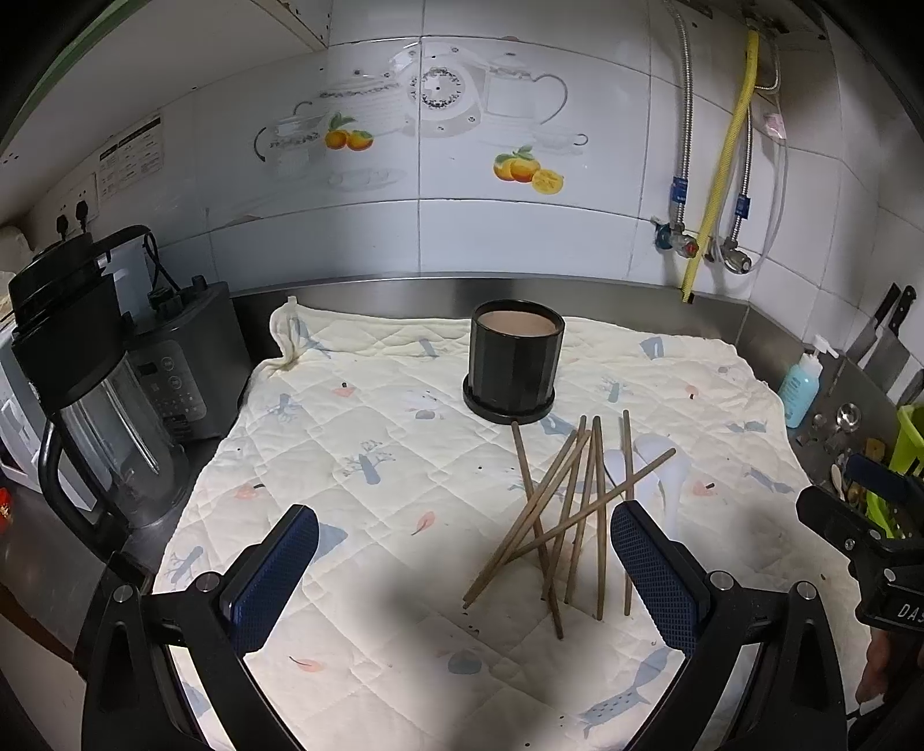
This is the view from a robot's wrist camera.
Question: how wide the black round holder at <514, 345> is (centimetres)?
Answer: roughly 9.5 centimetres

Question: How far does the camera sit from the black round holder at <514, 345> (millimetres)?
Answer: About 345 millimetres from the camera.

